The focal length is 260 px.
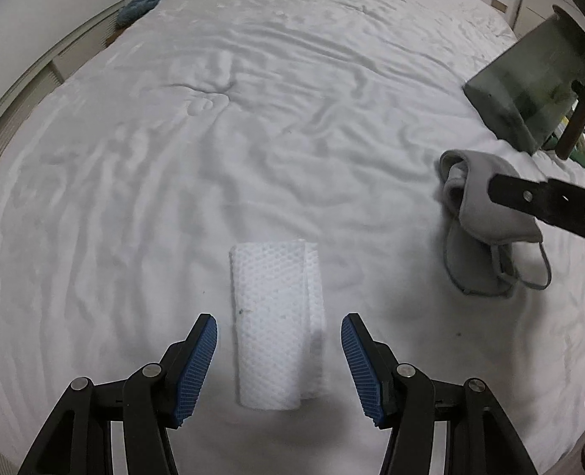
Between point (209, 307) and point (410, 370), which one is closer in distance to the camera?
point (410, 370)

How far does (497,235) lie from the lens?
13.2 centimetres

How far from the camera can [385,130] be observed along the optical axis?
0.712 feet

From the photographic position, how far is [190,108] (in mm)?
233

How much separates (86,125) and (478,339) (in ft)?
1.582

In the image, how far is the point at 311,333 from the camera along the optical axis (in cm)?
14.1

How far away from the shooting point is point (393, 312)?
15.1cm

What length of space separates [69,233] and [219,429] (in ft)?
0.664

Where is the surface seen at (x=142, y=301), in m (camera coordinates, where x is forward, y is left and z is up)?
(0.149, 0.099, -0.041)

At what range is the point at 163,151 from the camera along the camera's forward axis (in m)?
0.204

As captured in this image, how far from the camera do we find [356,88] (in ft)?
0.811

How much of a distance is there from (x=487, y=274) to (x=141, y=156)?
0.306 meters

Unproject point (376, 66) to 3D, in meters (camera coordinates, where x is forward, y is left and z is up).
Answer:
(0.273, -0.110, 0.222)

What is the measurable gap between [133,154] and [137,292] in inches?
5.33

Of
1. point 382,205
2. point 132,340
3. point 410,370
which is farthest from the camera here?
point 382,205

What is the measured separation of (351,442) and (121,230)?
8.57 inches

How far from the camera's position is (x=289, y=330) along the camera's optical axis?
14.0 cm

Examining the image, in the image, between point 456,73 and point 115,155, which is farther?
point 456,73

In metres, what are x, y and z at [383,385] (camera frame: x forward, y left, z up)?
(0.068, -0.029, -0.045)

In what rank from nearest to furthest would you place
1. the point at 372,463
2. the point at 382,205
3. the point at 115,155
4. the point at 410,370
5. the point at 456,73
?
the point at 410,370, the point at 372,463, the point at 382,205, the point at 115,155, the point at 456,73

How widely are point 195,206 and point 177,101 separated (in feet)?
0.505

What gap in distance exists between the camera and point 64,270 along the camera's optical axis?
155 mm

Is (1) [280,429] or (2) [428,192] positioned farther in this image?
(2) [428,192]
